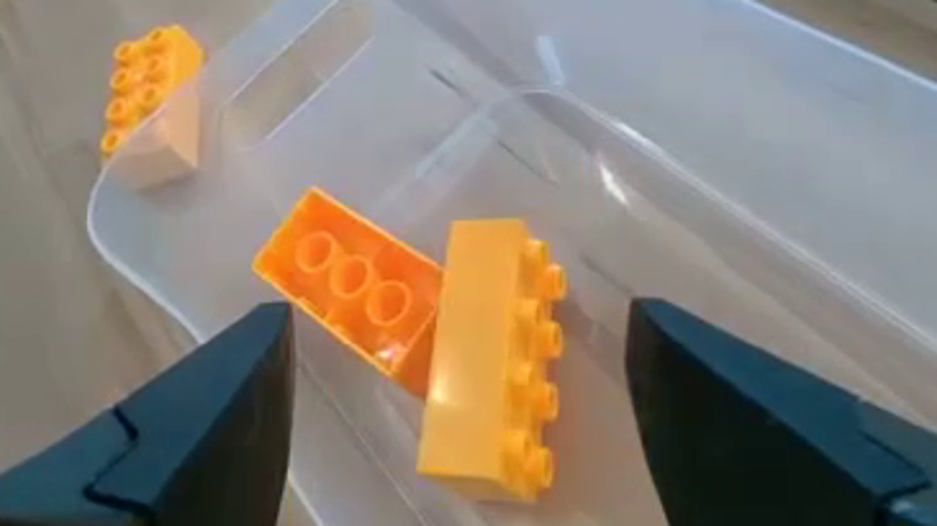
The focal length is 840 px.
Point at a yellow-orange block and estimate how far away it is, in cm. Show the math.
Location: (337, 265)
Endpoints: (335, 334), (402, 243)
Size in the image = √((402 − 335)² + (334 − 243)²) = 113 px
Physical size ≈ 3.2 cm
Distance from the camera = focal length × physical size / size in the image = 840 × 3.2 / 113 = 23.8 cm
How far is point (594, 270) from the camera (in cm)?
23.5
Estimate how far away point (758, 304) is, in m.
0.212
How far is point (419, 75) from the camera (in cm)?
30.2
